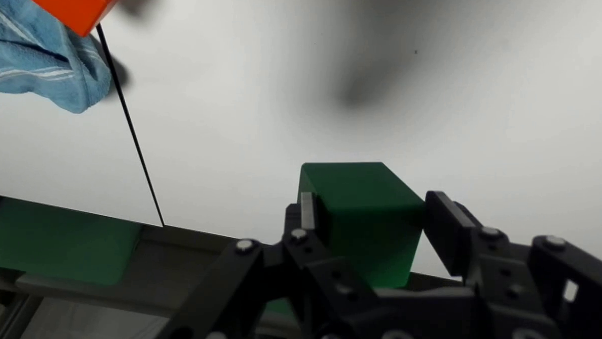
Between the surface at (405, 159) and the surface at (412, 114), the lens is nearest to the surface at (412, 114).
The range from the camera to the surface at (66, 80) is 39.0 cm.
Along the camera's viewing axis, the surface at (599, 18) is 32.5 cm out.
Relative to the camera, the surface at (427, 29) sits at a depth of 35.4 cm.
The distance between the camera and the surface at (59, 335) comes out to 248.2 cm.
